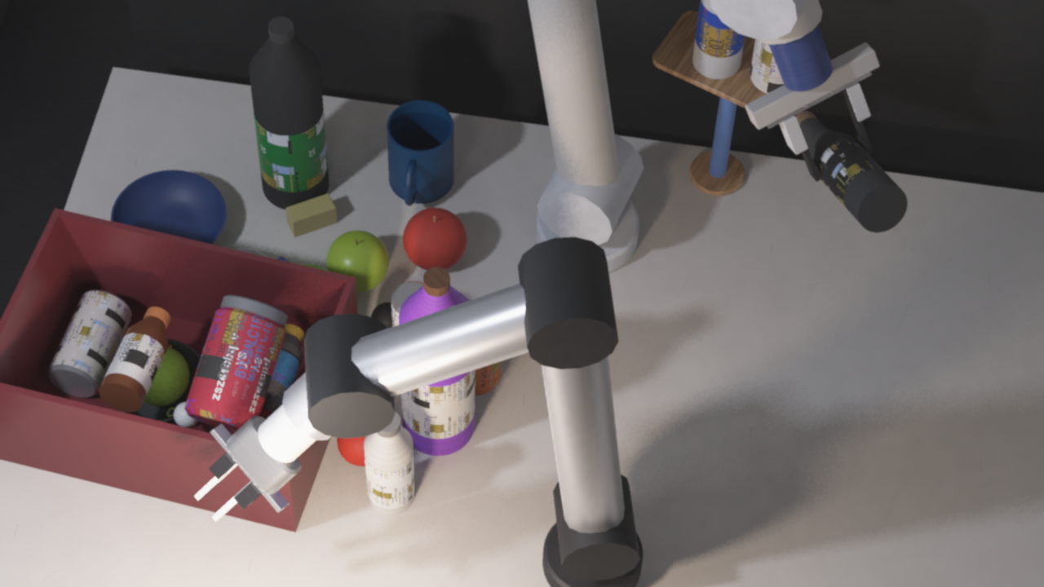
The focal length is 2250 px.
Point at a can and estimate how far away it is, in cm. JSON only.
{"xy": [90, 343], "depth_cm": 273.5}
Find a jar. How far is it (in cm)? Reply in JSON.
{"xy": [236, 363], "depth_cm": 257.4}
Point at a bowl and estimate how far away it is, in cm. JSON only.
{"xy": [173, 205], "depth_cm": 293.7}
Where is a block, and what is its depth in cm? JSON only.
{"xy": [311, 215], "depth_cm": 289.7}
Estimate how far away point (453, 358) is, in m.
2.23
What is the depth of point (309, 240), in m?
2.92
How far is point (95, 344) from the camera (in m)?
2.74
